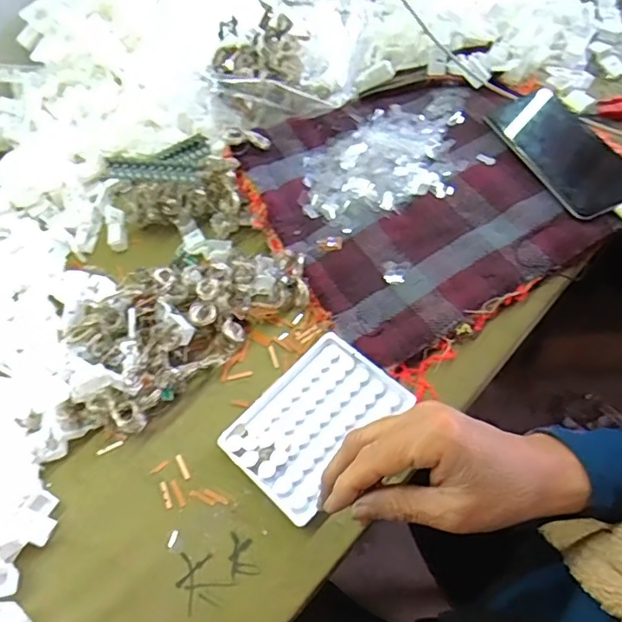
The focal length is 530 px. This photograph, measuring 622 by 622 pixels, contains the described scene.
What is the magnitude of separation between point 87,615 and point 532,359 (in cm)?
101.4

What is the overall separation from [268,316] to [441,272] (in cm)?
15.6

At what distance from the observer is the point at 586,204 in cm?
47.1

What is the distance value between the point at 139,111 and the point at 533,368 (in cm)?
94.2

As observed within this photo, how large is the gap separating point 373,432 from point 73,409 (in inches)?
10.22

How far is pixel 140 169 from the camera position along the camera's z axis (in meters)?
0.509

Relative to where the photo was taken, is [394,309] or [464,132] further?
[464,132]

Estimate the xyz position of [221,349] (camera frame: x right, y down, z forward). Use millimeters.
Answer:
(-78, 34, 459)

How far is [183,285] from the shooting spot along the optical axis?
0.481m

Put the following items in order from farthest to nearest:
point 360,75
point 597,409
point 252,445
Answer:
point 597,409 → point 360,75 → point 252,445

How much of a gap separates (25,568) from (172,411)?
151 mm

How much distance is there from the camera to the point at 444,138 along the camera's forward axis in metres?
0.551

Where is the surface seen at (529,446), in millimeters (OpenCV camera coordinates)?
(129, 80, 313)

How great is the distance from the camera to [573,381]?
1170 millimetres

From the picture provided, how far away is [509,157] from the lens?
1.713 feet

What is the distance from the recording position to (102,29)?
64.3 cm

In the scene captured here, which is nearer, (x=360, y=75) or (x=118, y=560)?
(x=118, y=560)

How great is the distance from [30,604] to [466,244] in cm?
44.2

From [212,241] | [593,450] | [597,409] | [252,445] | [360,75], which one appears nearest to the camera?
[593,450]

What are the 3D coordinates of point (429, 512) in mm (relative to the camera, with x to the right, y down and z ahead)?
(65, 110, 287)

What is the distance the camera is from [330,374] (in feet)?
1.416

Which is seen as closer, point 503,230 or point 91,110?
point 503,230

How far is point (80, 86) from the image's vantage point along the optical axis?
629 millimetres
